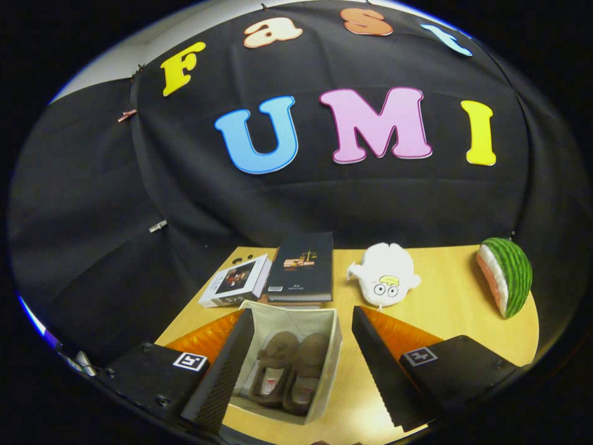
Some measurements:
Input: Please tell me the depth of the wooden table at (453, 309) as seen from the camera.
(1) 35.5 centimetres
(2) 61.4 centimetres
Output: 1
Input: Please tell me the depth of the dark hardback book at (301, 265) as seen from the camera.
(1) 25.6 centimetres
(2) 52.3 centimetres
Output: 2
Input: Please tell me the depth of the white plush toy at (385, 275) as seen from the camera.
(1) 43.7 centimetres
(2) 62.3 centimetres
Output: 1
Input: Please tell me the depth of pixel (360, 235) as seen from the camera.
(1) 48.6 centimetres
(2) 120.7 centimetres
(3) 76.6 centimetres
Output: 3
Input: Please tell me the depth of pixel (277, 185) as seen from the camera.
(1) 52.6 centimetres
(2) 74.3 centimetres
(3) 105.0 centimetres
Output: 2
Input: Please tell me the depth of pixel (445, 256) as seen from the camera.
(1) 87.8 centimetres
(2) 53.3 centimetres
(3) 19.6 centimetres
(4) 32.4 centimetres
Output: 2
